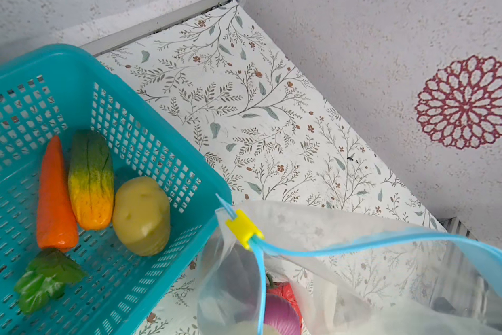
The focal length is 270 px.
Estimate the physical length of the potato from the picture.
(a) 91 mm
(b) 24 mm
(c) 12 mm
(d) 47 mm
a

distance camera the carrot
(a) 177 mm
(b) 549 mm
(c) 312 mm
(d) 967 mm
c

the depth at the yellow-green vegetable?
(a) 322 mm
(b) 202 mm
a

